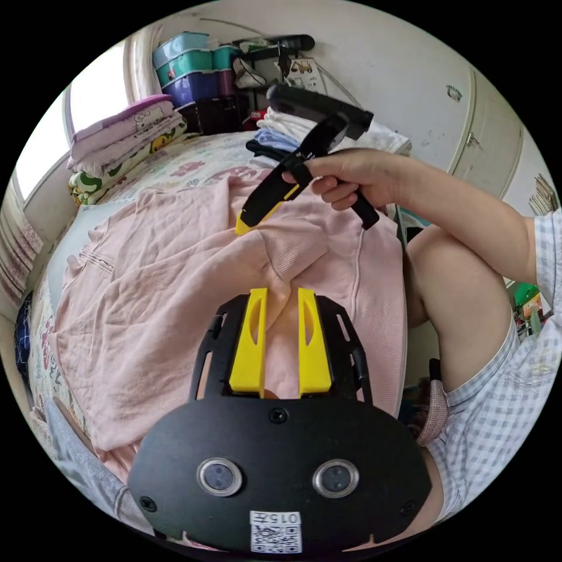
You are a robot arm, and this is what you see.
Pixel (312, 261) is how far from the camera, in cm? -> 29.6 centimetres
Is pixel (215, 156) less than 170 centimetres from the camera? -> yes
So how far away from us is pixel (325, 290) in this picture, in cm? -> 27.5 centimetres
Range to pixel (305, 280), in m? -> 0.285 metres
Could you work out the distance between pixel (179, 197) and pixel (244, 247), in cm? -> 41.8 centimetres
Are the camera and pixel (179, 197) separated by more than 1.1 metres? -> no
